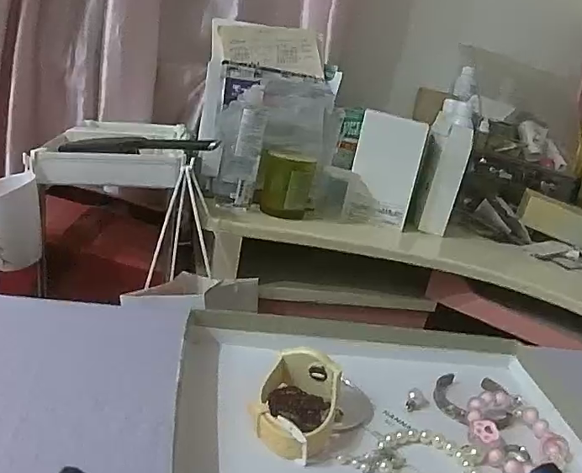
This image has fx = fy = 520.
depth from camera for the point at 522,147
Measure in centimeters.
109.7 centimetres
Checking: how far is the shallow grey cardboard tray near 193,438 from my camera right now? Measure in centimeters.
28.8 centimetres
